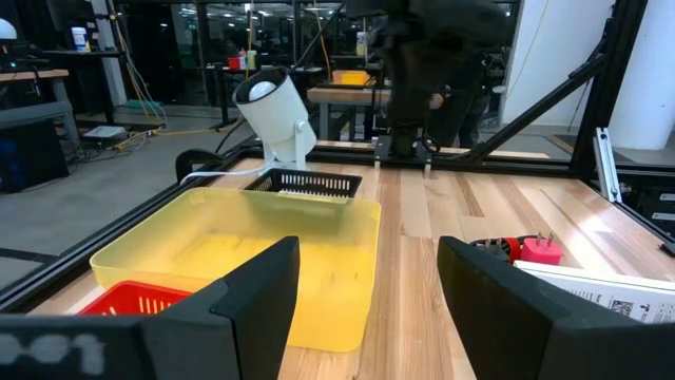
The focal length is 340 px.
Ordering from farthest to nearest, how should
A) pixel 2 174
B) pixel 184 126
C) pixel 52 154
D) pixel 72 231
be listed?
pixel 184 126 → pixel 52 154 → pixel 2 174 → pixel 72 231

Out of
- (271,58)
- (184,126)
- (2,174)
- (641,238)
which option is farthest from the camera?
(184,126)

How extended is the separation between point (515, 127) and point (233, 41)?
13.586 ft

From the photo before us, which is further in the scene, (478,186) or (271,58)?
(271,58)

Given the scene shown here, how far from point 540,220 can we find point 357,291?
0.35 meters

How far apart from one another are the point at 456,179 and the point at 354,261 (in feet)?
1.22

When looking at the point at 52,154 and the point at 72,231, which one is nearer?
the point at 72,231

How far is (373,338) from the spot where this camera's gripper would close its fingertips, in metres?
0.23

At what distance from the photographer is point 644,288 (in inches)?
9.83

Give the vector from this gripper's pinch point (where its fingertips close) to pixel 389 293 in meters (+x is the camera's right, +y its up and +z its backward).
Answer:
(0.042, -0.088, -0.256)

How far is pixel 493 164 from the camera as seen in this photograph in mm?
761

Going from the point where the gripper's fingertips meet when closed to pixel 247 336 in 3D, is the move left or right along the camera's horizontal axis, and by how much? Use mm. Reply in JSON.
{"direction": "left", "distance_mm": 28}

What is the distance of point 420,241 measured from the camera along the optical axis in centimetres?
47.0

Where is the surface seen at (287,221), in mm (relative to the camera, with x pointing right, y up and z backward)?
(-71, -36, -459)

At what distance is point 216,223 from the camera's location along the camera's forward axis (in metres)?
0.47

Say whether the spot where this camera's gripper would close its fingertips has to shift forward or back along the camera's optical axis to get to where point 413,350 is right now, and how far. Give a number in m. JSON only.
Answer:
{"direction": "forward", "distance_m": 0.186}

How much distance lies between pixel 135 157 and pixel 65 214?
144.8cm

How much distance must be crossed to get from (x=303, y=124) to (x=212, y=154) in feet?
0.70

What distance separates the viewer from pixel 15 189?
291.2 centimetres

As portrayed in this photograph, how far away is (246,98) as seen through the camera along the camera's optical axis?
0.63 meters

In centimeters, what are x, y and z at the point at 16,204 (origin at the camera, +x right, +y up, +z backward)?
(-260.8, -8.3, -272.1)

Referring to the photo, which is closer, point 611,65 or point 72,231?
point 611,65

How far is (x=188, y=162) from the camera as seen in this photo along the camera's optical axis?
0.69m

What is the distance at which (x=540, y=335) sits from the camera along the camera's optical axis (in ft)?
0.20

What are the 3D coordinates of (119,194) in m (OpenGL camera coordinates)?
(-1.918, -0.007, -2.945)

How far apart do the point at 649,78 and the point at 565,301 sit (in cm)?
447.0

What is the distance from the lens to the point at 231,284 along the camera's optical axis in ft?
0.24
